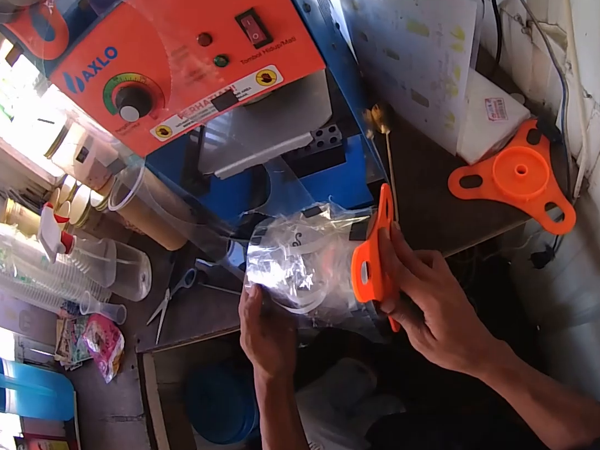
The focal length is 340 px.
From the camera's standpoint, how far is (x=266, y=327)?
35.2cm

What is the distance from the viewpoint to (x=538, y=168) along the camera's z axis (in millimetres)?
326

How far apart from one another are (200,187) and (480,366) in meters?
0.335

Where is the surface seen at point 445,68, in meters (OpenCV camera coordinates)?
(0.148, -0.166, 0.307)

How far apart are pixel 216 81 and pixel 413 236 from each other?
288 mm

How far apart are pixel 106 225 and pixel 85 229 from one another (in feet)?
0.162

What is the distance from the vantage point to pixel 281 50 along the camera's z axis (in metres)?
0.218

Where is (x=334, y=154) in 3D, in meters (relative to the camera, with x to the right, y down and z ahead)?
(0.048, -0.098, 0.467)

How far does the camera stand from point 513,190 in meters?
0.337

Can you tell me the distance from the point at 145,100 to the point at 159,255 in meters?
0.404

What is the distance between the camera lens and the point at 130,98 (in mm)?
235

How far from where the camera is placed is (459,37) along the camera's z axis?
10.33 inches

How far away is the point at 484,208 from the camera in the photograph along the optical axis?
1.161 feet

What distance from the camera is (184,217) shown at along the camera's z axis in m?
0.535

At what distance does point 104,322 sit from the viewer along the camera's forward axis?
22.19 inches

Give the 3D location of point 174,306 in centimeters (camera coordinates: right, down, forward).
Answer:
(-20.5, 12.9, 51.1)

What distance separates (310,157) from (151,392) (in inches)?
19.38
